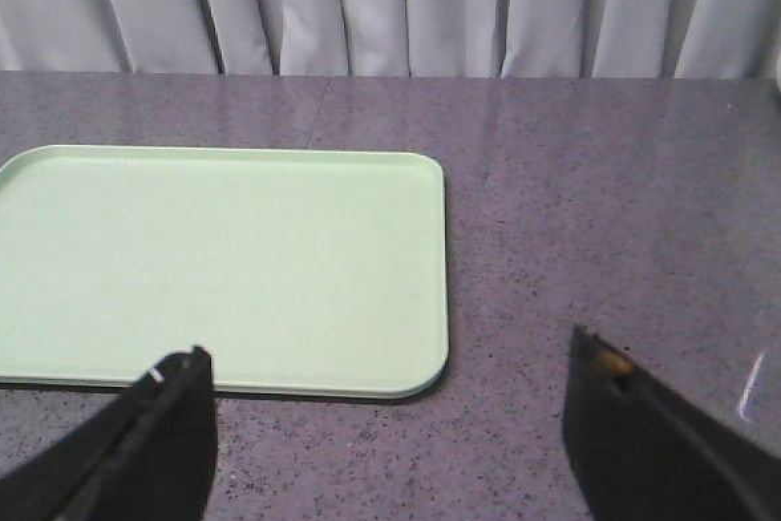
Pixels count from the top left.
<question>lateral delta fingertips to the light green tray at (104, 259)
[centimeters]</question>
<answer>Probably 19.7 centimeters left.</answer>
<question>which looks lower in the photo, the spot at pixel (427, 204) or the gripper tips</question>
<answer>In the photo, the gripper tips appear lower than the spot at pixel (427, 204).</answer>
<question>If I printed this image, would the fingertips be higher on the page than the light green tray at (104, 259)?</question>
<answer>No.</answer>
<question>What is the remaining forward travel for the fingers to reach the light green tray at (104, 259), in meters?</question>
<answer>Roughly 0.328 meters.</answer>
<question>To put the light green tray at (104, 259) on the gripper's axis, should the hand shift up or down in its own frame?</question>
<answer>Go down.</answer>
